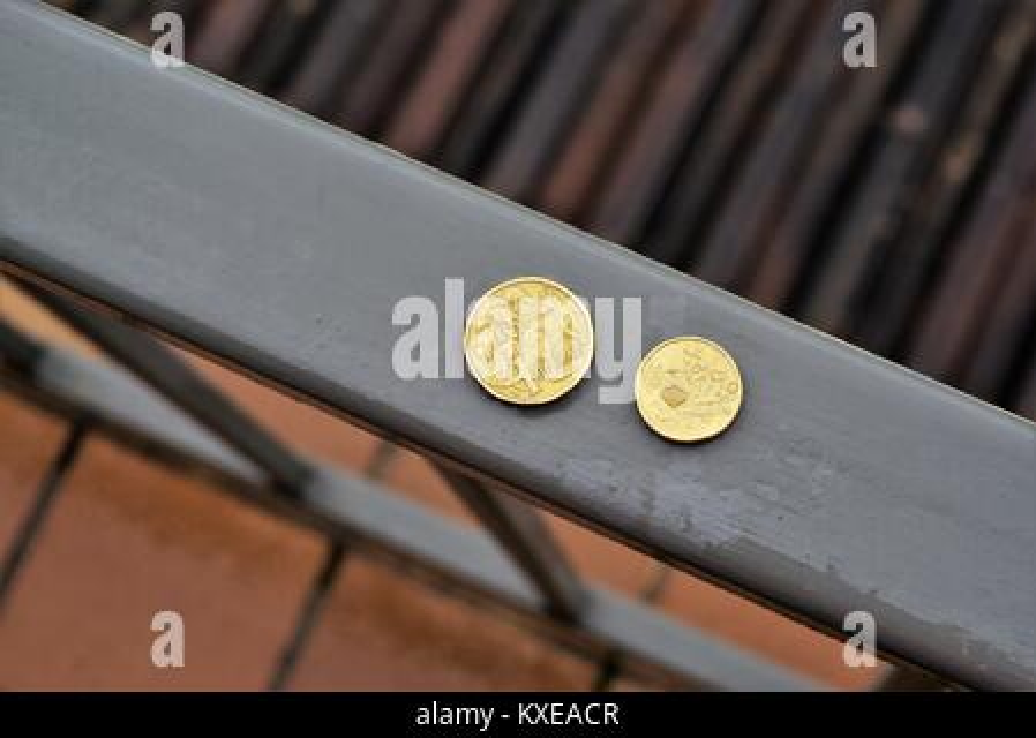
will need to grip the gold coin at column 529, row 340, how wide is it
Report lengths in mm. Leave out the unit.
25

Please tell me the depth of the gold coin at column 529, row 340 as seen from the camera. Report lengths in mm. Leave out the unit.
471

